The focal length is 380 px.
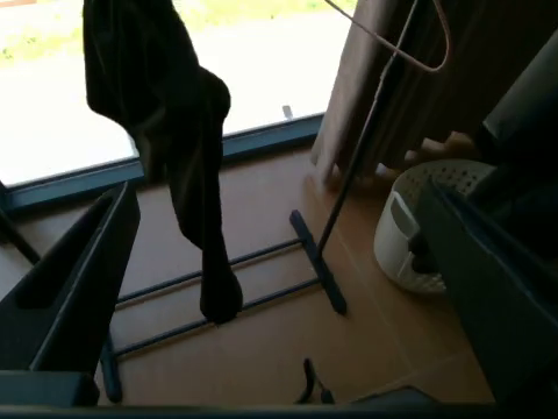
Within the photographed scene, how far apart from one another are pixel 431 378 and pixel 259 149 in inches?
40.49

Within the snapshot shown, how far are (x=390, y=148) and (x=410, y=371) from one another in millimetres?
737

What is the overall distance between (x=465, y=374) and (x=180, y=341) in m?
0.893

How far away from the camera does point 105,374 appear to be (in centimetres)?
109.4

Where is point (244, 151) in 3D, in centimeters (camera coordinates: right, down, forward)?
(-14.4, -23.9, 156.9)

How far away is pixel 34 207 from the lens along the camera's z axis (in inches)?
51.98

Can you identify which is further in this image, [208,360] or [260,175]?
[260,175]

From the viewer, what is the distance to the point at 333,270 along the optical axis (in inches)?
53.67

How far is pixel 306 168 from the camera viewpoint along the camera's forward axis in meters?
1.608

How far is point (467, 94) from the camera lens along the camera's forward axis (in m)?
1.210

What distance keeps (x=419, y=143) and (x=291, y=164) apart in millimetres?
506

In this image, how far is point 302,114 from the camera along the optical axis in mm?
1742

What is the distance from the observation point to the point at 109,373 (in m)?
1.098

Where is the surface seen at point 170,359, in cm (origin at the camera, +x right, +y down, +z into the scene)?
(-33.7, 46.3, 115.2)

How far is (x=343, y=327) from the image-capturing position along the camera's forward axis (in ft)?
4.114

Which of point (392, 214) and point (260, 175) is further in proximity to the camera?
point (260, 175)

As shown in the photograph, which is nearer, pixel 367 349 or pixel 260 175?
pixel 367 349

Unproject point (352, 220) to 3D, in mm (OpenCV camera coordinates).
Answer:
(283, 42, 1490)

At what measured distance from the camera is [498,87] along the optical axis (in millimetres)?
1214

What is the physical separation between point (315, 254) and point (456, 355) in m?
0.545

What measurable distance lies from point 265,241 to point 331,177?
39.5 cm
